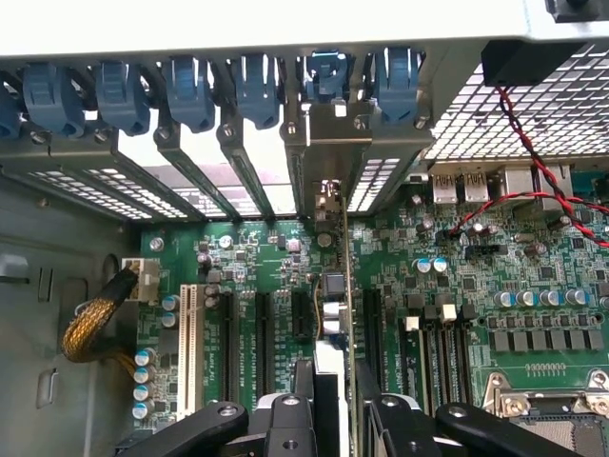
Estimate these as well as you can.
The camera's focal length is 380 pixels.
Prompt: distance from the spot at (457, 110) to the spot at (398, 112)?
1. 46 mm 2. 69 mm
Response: 1

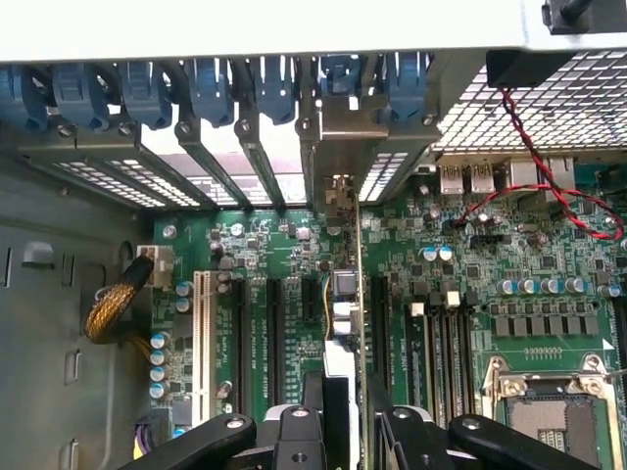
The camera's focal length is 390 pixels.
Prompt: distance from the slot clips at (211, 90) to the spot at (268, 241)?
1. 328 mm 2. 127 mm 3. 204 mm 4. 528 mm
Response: 2

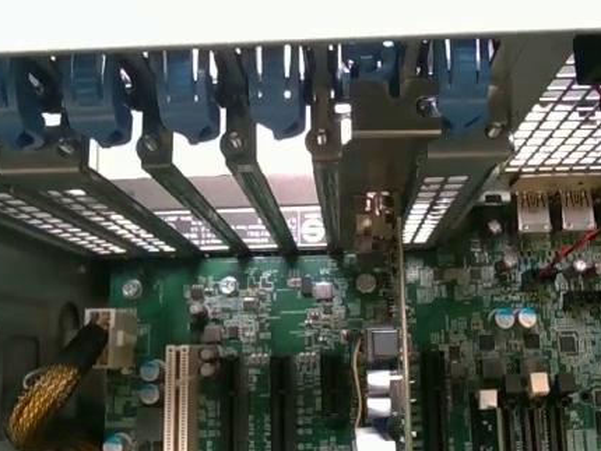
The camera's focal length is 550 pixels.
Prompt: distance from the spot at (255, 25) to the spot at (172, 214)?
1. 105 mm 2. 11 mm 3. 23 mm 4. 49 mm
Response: 1

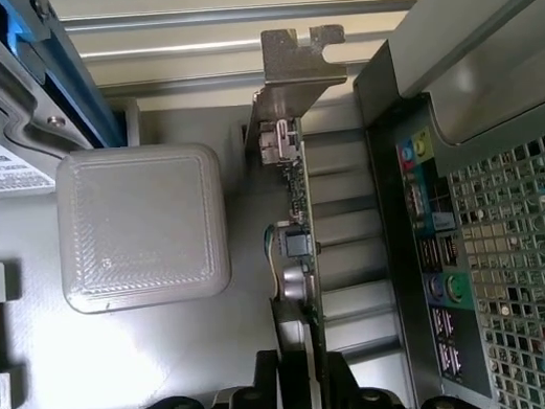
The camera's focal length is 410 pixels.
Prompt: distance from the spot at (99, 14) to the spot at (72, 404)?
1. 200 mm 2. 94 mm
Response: 1

